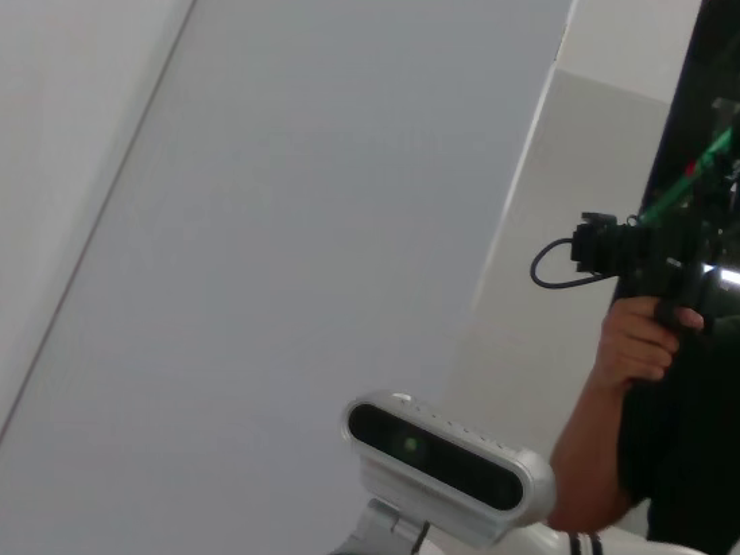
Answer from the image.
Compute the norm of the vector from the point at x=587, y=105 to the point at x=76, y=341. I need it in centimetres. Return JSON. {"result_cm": 130}
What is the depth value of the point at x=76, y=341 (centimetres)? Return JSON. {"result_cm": 80}
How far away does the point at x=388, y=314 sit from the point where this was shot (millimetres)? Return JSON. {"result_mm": 802}
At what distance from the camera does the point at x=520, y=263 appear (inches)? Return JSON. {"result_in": 67}
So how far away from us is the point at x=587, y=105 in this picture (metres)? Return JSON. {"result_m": 1.78}
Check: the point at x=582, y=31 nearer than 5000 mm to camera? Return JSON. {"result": true}
